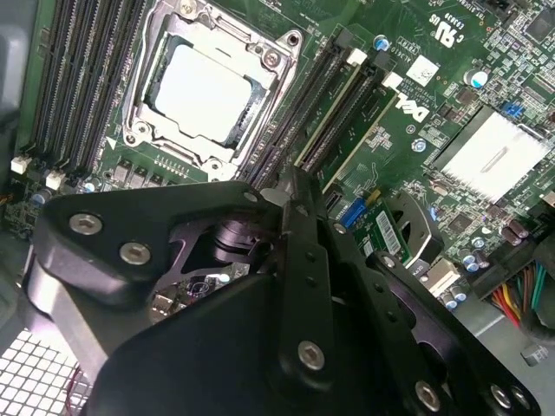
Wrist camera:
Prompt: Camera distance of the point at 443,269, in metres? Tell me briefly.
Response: The distance between the lens and the point at 443,269 is 0.236 m.

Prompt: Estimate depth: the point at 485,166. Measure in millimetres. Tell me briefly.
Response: The camera sees the point at 485,166 at a depth of 192 mm.

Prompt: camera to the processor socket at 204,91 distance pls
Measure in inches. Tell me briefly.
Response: The camera is separated from the processor socket at 204,91 by 7.1 in.

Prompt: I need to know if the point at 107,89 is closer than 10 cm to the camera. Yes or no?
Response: no

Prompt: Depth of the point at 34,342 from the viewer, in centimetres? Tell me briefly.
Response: The range from the camera to the point at 34,342 is 20.3 cm.

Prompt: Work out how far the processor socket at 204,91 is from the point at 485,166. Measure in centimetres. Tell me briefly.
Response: The distance of the processor socket at 204,91 from the point at 485,166 is about 16.1 cm.

